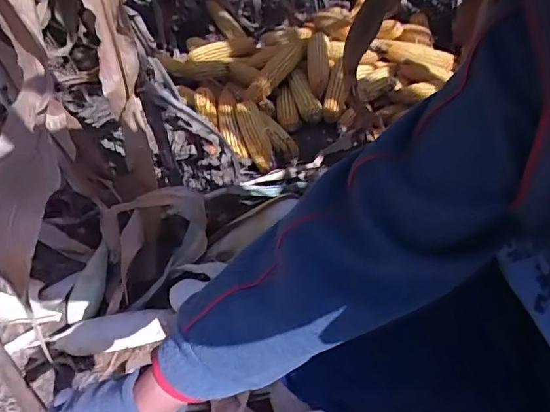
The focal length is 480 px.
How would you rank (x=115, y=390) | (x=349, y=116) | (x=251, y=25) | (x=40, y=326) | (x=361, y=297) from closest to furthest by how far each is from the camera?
(x=361, y=297) < (x=115, y=390) < (x=40, y=326) < (x=349, y=116) < (x=251, y=25)

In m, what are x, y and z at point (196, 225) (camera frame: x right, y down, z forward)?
(-0.130, 0.032, 0.794)

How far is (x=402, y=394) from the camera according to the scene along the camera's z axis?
0.468 m

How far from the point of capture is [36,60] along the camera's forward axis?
54.7cm

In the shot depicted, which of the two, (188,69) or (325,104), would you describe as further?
(188,69)

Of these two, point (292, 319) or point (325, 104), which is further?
point (325, 104)

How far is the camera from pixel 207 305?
36.0cm

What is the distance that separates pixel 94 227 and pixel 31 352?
31.0cm

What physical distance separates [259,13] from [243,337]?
4.429 feet

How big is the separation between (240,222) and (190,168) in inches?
8.49

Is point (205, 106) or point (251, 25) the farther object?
point (251, 25)

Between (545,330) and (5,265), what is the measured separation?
545mm

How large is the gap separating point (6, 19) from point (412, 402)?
58.2 cm

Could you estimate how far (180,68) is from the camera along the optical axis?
136.0 centimetres

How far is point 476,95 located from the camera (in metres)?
0.277

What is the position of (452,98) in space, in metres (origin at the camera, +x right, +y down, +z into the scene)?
(0.103, -0.063, 0.280)

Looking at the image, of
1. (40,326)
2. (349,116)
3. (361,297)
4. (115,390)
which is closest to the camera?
(361,297)

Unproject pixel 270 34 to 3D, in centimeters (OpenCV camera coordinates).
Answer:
(-1.4, -50.5, 141.4)

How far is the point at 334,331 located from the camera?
0.340 metres

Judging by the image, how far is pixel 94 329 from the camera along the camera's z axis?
77.3 centimetres

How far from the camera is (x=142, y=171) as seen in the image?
820mm

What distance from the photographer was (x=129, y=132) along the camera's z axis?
0.774 metres

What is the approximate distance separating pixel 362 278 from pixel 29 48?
459mm
